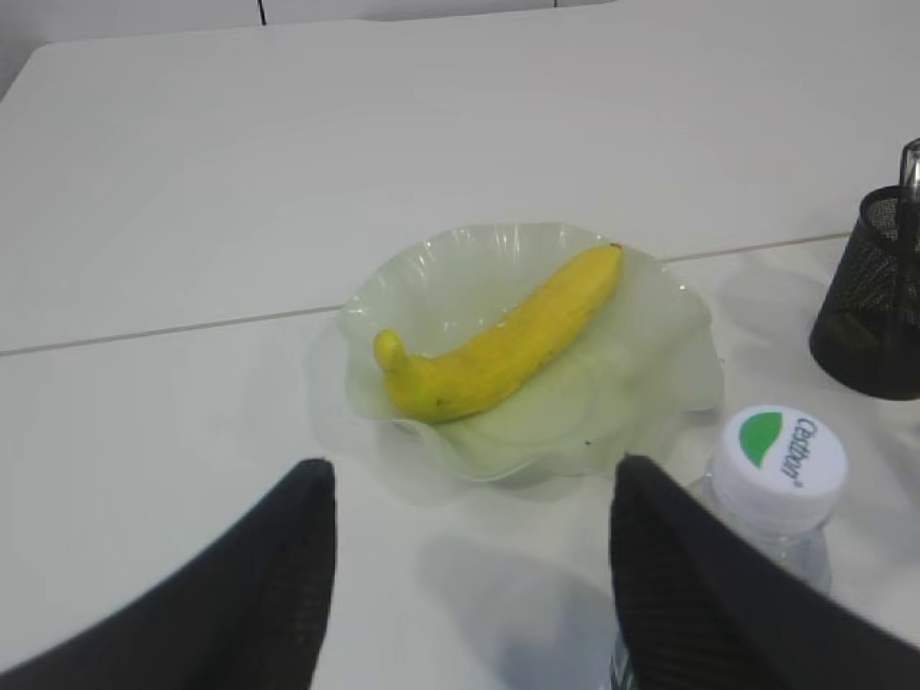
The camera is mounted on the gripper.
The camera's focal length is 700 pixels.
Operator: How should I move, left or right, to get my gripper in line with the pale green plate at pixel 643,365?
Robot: right
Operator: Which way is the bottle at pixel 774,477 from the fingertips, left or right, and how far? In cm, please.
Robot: 7.5 to the right
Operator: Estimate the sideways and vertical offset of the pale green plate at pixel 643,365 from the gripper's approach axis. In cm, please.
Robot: 10.8 to the right; 10.6 down
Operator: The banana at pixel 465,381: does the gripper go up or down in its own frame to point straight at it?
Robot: down
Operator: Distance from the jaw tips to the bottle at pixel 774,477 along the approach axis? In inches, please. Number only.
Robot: 2.1
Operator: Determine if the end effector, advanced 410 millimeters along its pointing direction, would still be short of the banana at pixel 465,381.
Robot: no
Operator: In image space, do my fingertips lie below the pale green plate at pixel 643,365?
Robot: yes
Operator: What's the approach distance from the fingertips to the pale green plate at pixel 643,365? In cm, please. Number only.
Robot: 30.0
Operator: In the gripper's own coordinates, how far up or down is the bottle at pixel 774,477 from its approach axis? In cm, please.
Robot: 2.4 down
